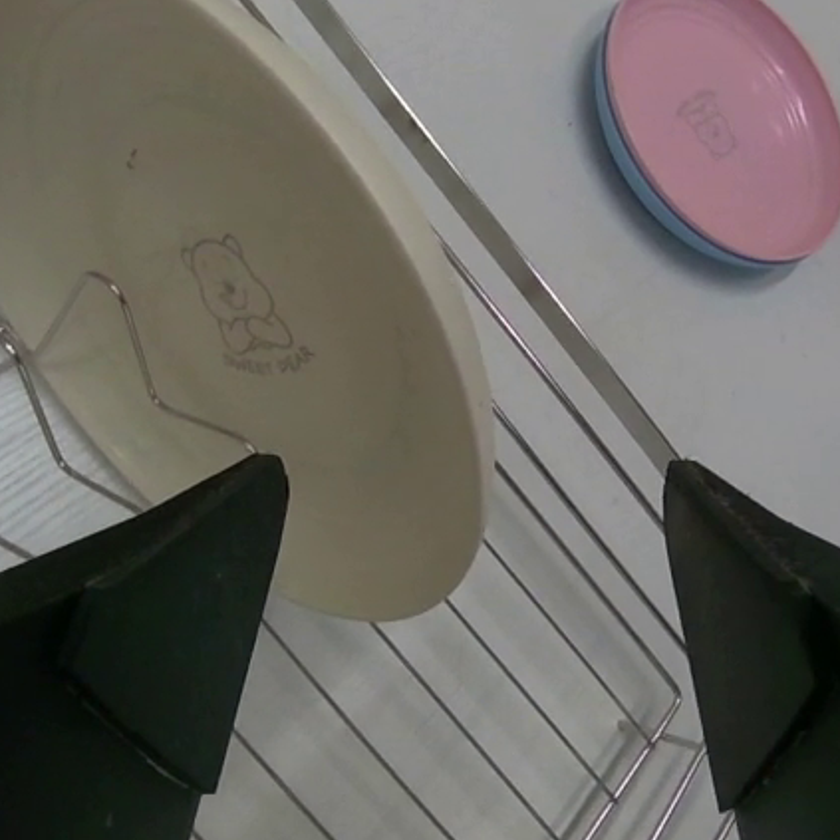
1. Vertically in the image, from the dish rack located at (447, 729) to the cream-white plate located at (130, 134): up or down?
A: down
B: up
B
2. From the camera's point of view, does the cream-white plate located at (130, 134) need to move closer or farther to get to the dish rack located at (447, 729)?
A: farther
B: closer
A
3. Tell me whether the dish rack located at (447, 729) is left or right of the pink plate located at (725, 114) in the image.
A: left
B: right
A
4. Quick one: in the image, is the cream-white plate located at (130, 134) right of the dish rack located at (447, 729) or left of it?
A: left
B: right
A
